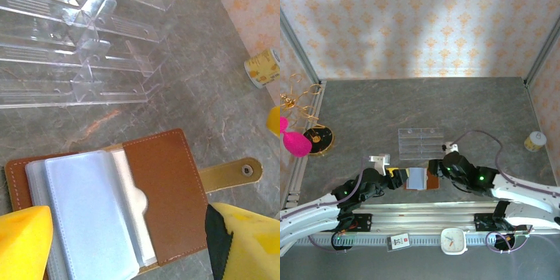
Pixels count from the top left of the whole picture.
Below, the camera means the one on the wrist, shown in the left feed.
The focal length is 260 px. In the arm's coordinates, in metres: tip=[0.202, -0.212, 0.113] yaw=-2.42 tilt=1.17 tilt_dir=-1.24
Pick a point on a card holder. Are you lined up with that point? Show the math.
Card holder: at (171, 193)
Where the gripper would land if lowered vertically: (19, 246)
Gap right in the image: about 0.101 m
Gap up in the image: about 0.044 m
Image right, in the arm's axes = (cos(yaw), sin(yaw)) = (cos(-2.42), sin(-2.42)) = (-0.751, -0.661)
Image up, in the arm's axes = (-sin(yaw), cos(yaw)) = (0.661, -0.751)
Move = gap right * image right + gap up * image up = 0.101 * (-0.751, -0.661) + 0.044 * (0.661, -0.751) = (-0.047, -0.100) m
Goal = tip + move = (0.202, -0.212) + (-0.047, -0.100) = (0.155, -0.312) m
Distance to move = sqrt((-0.047)^2 + (-0.100)^2) = 0.110 m
Lined up (within 0.02 m)? 0.110 >= 0.02, so no
